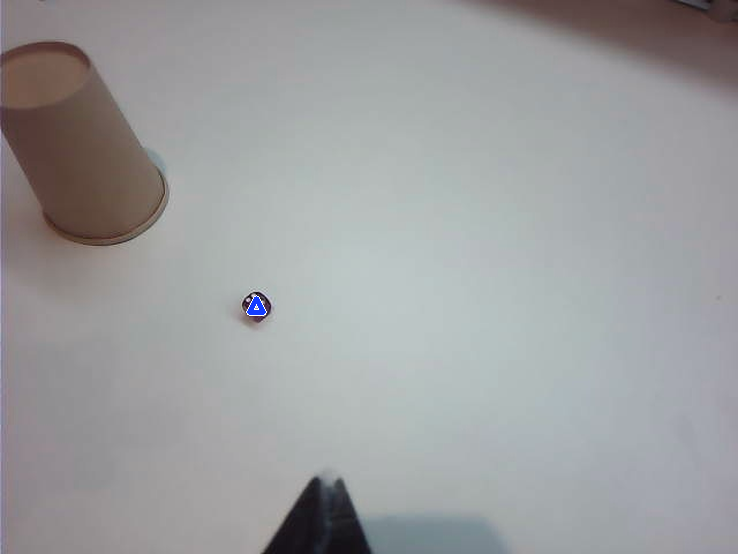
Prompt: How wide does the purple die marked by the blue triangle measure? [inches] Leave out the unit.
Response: 0.7

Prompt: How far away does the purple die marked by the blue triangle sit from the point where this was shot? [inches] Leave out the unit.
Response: 11.4

